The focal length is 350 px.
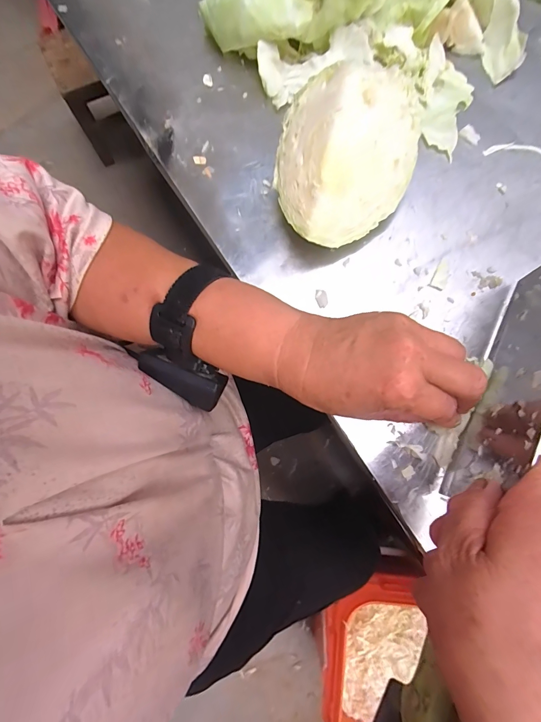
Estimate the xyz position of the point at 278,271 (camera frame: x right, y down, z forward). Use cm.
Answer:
(0.6, -7.4, 28.7)

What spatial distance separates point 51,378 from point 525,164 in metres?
0.41

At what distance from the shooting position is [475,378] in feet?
0.65

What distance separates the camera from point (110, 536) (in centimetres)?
20.7

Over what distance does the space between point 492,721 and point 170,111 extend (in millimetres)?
418

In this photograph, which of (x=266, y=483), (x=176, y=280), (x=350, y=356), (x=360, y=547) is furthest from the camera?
(x=266, y=483)

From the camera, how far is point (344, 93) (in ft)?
0.75

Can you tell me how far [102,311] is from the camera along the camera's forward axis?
25.0 cm

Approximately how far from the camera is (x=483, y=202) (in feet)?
0.99

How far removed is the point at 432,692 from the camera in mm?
159

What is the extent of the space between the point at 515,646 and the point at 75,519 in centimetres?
19.6

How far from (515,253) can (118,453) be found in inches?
13.54

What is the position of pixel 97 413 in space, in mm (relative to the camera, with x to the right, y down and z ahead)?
(-105, 32, 210)

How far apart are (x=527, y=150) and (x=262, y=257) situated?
0.854 ft

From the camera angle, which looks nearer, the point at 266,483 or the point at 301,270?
the point at 301,270

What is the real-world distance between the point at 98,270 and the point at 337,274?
0.18 m

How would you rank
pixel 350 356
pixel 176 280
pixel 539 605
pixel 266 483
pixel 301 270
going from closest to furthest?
pixel 539 605, pixel 350 356, pixel 176 280, pixel 301 270, pixel 266 483

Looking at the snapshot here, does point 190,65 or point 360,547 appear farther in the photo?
point 360,547

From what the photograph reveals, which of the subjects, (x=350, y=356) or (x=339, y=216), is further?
(x=339, y=216)

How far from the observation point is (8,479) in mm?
152

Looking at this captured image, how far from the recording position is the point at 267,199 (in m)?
0.29

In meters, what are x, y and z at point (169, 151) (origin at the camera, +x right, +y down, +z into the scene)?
(-0.087, -0.181, 0.299)

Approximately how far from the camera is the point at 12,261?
216mm
